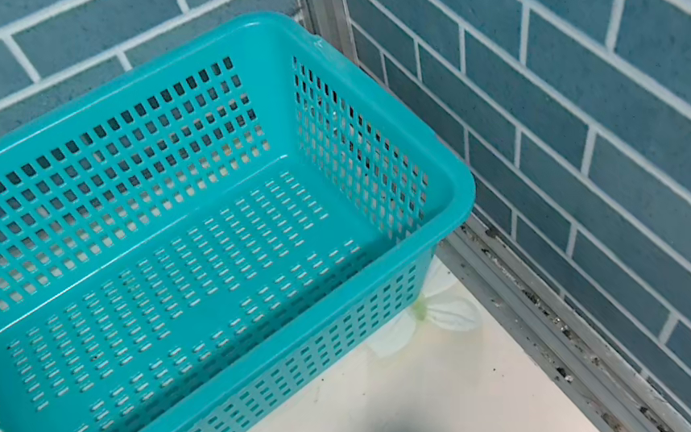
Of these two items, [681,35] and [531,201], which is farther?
[531,201]

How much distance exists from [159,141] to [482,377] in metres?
0.31

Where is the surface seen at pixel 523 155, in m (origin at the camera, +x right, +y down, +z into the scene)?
(0.133, -0.040, 0.398)

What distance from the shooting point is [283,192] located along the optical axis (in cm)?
51.2

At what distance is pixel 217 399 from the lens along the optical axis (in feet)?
0.90

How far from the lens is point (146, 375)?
415 millimetres

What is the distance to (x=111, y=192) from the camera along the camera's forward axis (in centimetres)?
47.4

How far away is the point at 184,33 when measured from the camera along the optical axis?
0.54m

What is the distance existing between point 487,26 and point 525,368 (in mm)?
216

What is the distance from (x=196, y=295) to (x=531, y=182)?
10.85 inches

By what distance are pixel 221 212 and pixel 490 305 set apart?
24.7 centimetres

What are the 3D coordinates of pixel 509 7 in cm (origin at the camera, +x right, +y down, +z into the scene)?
(10.2, -11.5, 34.5)

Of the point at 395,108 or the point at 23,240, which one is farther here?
the point at 23,240

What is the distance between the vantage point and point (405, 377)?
0.38 meters

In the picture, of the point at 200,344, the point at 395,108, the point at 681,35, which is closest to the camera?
the point at 681,35

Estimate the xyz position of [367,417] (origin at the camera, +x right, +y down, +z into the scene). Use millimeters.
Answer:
(16, 131, 361)

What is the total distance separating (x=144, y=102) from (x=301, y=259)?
0.511ft

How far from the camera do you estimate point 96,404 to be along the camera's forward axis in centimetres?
40.9

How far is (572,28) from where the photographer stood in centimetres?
30.3

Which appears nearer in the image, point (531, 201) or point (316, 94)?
point (531, 201)

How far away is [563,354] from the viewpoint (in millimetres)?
380

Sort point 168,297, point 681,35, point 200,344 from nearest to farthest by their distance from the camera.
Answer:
point 681,35, point 200,344, point 168,297

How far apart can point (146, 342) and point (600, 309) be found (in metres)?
0.35
